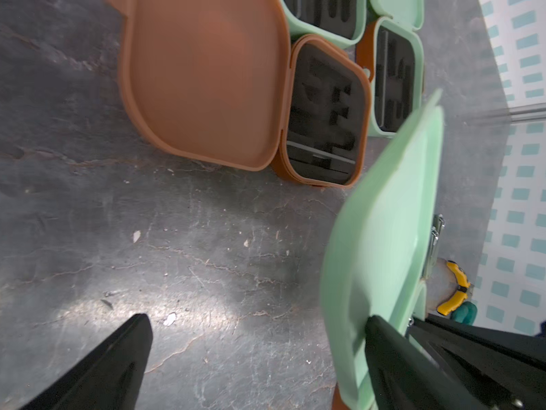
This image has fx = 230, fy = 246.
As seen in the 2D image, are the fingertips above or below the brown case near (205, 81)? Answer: below
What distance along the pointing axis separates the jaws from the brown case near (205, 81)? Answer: approximately 7.5cm
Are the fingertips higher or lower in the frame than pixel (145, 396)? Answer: higher
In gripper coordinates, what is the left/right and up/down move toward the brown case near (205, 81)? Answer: left: 2.7cm / up: 8.5cm
